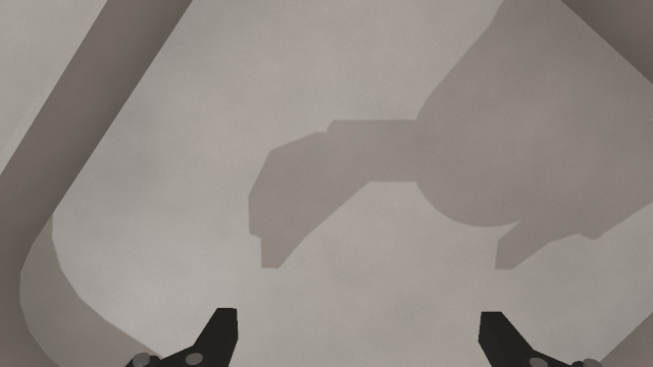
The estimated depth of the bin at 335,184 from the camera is 6.8 inches.
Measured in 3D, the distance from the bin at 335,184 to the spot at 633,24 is 4.4 inches.
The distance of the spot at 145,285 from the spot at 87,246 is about 1.1 inches.
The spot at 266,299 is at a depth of 7.3 inches.
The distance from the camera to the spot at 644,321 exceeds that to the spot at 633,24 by 1.8 inches.
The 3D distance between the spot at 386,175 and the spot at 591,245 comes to 3.5 inches.
